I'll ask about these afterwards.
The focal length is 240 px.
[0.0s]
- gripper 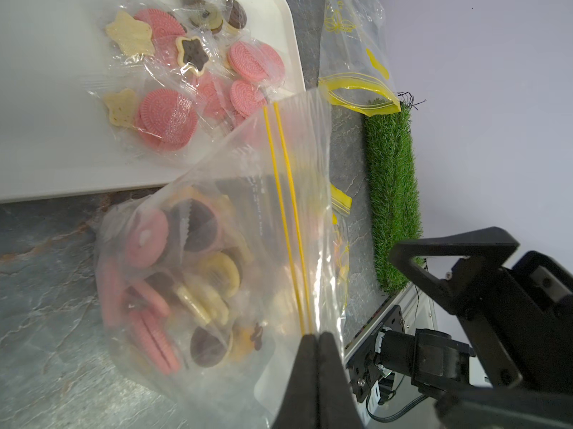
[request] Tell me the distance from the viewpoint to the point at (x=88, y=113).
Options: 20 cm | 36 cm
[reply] 20 cm
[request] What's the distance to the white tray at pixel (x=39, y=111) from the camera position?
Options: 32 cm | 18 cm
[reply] 18 cm
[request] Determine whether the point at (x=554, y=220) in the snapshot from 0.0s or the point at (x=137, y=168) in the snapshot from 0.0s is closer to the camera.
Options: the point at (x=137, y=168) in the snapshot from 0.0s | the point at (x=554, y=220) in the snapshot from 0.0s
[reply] the point at (x=137, y=168) in the snapshot from 0.0s
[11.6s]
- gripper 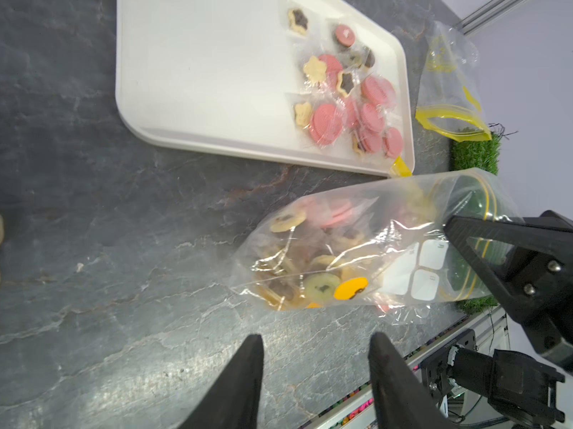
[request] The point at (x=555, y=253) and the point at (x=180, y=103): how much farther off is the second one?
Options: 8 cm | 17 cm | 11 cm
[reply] 11 cm
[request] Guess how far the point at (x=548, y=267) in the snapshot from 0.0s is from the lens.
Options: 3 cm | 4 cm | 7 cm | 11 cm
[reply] 11 cm
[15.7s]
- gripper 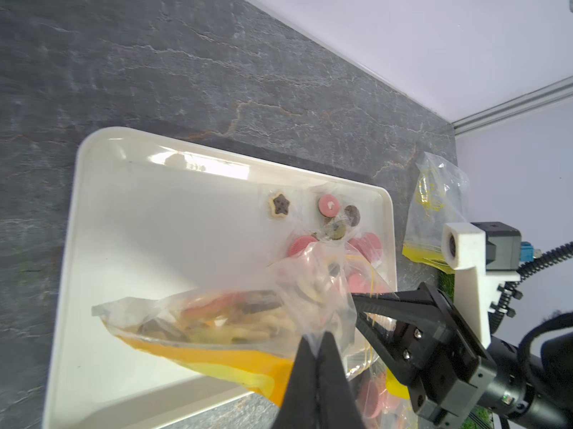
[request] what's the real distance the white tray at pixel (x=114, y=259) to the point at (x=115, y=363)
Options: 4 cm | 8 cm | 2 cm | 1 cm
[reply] 8 cm
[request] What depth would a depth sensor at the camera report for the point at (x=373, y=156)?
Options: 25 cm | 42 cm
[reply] 42 cm
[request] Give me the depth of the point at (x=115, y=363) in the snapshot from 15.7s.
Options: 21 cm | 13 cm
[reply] 21 cm
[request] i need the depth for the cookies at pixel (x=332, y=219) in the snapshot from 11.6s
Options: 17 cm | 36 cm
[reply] 17 cm
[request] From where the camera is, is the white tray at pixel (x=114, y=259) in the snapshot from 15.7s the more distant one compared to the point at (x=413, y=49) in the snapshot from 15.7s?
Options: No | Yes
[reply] No
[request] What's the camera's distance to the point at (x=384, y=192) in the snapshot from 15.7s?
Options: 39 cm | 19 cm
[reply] 39 cm
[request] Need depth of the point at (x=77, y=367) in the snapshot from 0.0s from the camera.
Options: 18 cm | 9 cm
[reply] 18 cm
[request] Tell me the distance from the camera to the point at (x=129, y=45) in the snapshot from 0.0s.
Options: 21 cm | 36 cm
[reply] 21 cm
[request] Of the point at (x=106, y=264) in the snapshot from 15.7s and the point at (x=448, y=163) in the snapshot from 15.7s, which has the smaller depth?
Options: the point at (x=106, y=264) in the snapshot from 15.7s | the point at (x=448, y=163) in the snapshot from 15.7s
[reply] the point at (x=106, y=264) in the snapshot from 15.7s
